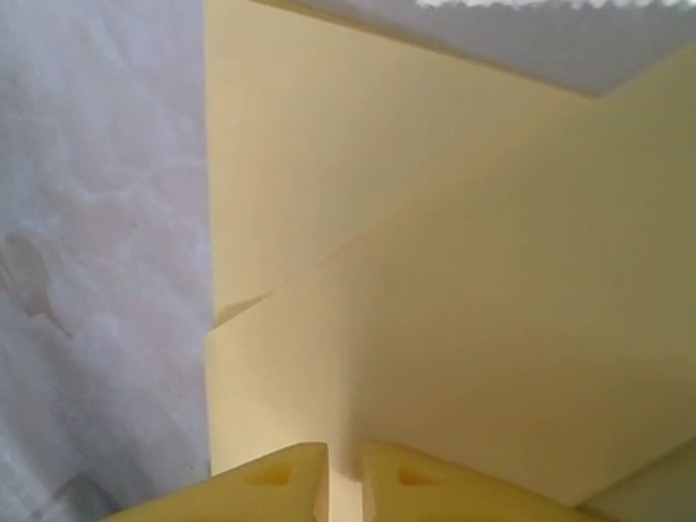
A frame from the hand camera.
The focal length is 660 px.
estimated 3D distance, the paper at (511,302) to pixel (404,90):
24 mm
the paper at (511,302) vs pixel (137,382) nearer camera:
the paper at (511,302)
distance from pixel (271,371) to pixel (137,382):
53 mm
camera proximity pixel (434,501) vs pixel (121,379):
pixel (434,501)
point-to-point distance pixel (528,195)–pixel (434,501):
35 mm
